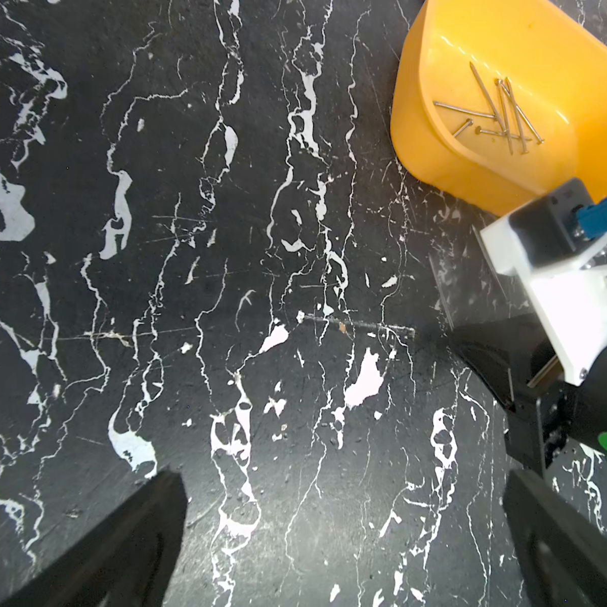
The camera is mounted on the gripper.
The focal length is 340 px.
Q: If we only count the gripper's forward direction, how far is the storage box at (444, 162) from the fingertips?
A: 19.7 cm
Q: Find the left/right offset of the storage box at (444, 162) relative to the tips of the gripper.
A: right by 7.1 cm
Q: Measure how far the storage box at (444, 162) sits above or below the gripper's centerline in the wrist view.
A: up by 5.8 cm
